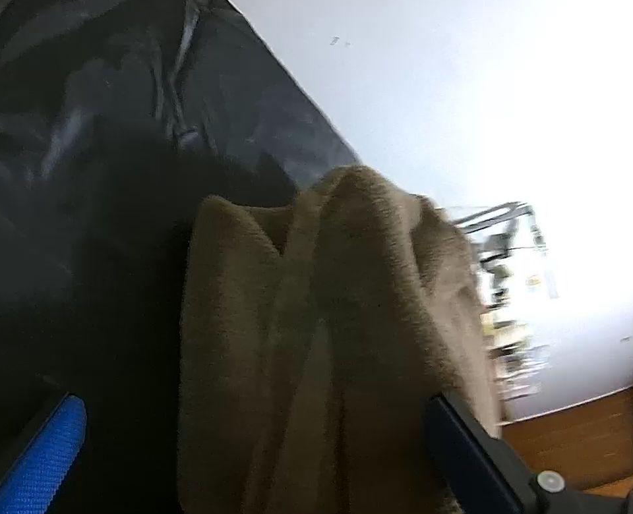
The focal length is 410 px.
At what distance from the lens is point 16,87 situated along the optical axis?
0.114 meters

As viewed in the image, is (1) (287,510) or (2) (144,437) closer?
(1) (287,510)

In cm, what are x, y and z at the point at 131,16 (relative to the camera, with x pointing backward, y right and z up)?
(-18.5, -9.8, 13.8)

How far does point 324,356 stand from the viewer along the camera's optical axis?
12.0 centimetres

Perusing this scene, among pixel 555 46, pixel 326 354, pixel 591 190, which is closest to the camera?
pixel 326 354

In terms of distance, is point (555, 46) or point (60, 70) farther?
point (555, 46)

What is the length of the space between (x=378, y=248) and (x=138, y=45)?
6.61 inches

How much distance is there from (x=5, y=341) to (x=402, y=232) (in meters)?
0.126

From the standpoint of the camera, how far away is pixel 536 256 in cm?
208.0

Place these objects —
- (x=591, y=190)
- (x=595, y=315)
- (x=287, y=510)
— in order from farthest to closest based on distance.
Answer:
(x=595, y=315) → (x=591, y=190) → (x=287, y=510)

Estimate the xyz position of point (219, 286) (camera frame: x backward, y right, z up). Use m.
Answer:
(-0.143, -0.035, -0.010)

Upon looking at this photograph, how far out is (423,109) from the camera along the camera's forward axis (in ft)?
5.041

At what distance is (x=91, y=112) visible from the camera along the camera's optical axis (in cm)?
14.5

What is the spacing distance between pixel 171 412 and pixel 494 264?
2.246 m

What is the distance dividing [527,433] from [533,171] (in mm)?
3240

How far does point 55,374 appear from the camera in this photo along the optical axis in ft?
0.333

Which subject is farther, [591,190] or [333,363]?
[591,190]

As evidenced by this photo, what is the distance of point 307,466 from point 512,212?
205.8 centimetres

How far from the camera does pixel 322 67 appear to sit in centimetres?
141.5

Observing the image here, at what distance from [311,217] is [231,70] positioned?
175 mm

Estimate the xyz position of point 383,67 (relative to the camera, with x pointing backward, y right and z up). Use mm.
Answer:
(-1408, 269, 706)

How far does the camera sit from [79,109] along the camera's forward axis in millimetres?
139

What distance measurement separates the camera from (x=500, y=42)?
49.78 inches
